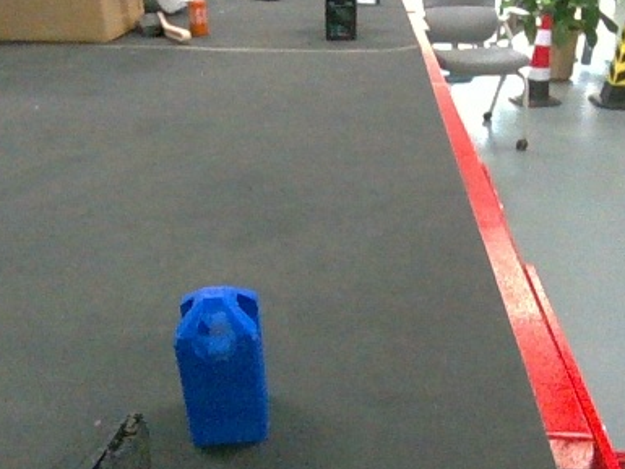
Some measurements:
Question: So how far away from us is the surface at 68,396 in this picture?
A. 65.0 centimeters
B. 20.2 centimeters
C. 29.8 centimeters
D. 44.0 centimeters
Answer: D.

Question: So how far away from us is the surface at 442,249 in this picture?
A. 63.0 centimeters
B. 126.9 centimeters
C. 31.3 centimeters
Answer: A.

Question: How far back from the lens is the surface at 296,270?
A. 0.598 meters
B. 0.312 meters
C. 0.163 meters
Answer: A.

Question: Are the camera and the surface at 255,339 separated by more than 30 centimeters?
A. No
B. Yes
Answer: B.

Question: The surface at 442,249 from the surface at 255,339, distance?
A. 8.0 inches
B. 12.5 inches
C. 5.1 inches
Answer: B.

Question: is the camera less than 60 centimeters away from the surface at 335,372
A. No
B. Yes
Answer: B.

